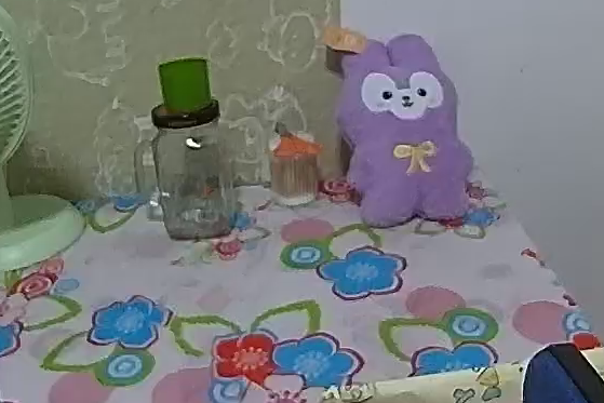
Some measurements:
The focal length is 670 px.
In terms of width, is the purple plush bunny larger than 20 cm?
[1] No
[2] Yes
[1] No

Keeping the camera still, which direction would the purple plush bunny have to move to be centred left-to-right in the image? Select left or right.
[1] right
[2] left
[2] left

